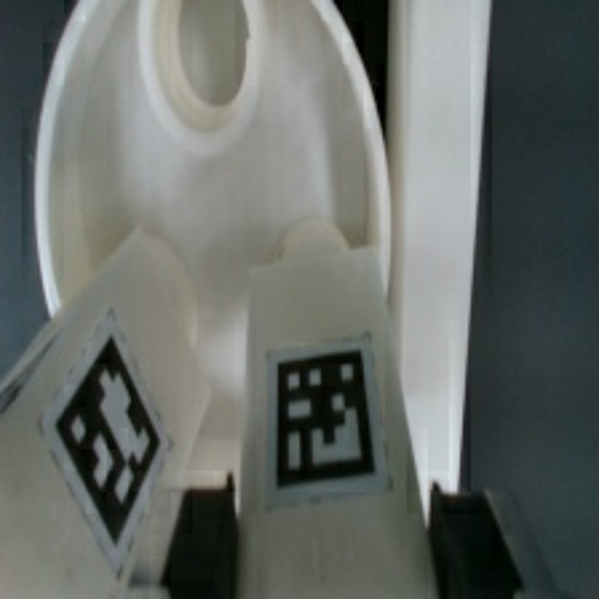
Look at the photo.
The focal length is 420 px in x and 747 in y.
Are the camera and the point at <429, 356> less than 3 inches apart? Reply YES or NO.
NO
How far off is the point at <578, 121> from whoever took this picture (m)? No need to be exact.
0.14 metres
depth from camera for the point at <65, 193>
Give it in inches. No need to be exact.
5 inches
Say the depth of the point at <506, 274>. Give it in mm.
155 millimetres
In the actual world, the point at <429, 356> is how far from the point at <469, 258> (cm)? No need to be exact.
2 centimetres
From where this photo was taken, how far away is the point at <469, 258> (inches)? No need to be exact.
5 inches
